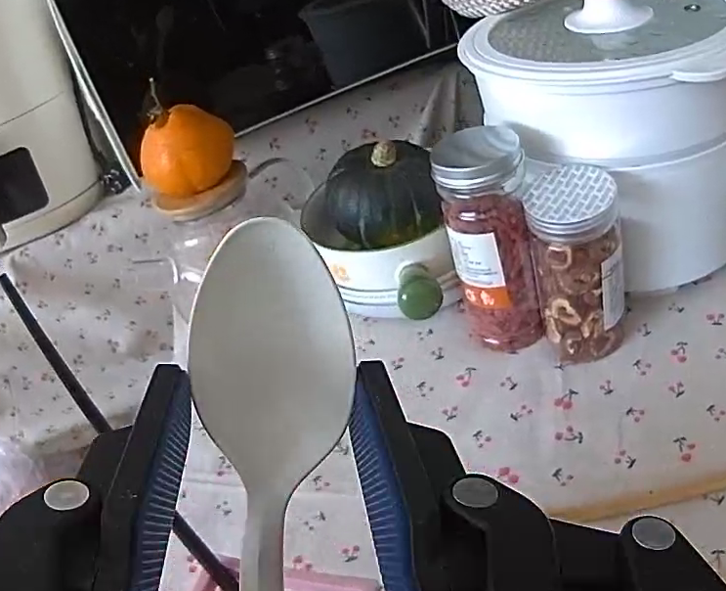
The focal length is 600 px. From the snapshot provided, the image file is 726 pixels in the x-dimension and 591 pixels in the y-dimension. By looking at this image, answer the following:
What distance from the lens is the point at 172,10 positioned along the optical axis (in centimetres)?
49.4

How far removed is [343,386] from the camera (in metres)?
0.122

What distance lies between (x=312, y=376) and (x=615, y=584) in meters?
0.072

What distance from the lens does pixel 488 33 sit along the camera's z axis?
41.9 centimetres

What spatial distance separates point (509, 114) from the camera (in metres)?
0.371

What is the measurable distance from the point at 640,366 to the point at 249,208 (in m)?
0.329

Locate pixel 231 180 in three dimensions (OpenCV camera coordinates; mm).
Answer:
(-106, -92, 473)

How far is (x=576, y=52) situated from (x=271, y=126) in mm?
367

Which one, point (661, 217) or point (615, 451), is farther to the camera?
point (661, 217)

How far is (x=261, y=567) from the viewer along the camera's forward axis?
11.3 centimetres

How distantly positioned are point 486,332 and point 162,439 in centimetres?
34.2

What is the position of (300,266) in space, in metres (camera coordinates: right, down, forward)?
(-0.013, -0.006, 0.125)

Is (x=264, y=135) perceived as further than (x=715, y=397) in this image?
Yes

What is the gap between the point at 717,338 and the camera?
0.359 meters

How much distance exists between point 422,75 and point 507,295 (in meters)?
0.372

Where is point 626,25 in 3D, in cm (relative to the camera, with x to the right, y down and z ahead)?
(18.5, -17.3, 35.0)

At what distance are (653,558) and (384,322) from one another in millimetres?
409

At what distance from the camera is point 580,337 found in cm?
37.8

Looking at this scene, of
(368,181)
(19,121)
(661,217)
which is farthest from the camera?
(19,121)

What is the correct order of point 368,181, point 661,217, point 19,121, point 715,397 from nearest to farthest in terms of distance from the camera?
point 715,397, point 661,217, point 368,181, point 19,121

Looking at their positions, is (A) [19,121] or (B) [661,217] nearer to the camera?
(B) [661,217]

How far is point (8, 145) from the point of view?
545 mm

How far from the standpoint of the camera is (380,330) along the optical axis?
0.474 metres
